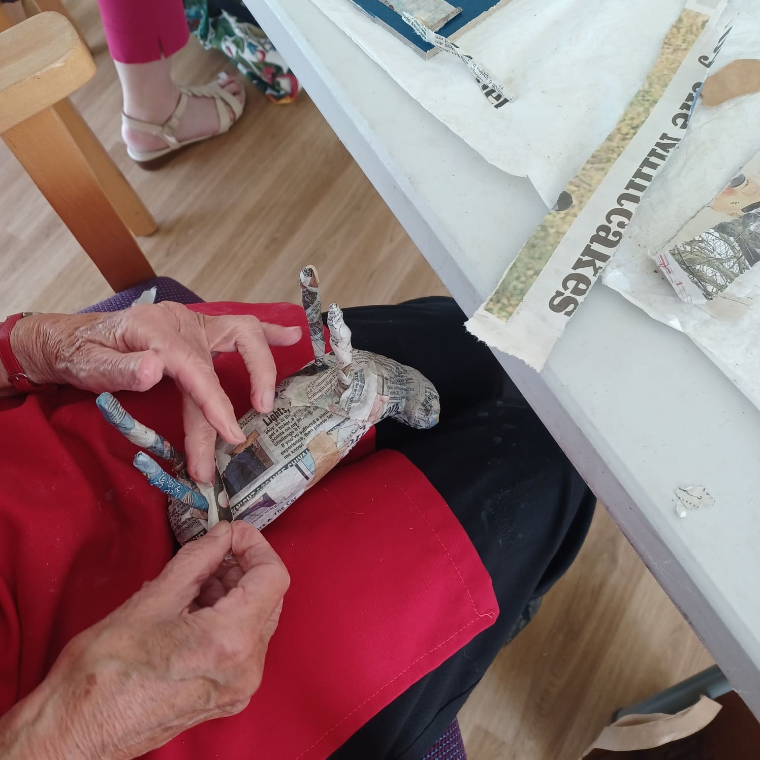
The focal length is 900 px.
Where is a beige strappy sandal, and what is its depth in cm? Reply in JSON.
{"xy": [178, 114], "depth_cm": 142.6}
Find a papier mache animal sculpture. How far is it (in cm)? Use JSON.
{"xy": [285, 430], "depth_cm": 68.1}
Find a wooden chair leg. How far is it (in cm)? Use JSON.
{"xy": [106, 171], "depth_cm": 117.0}
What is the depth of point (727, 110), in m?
0.694
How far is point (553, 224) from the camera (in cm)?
66.3
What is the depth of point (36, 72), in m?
0.708
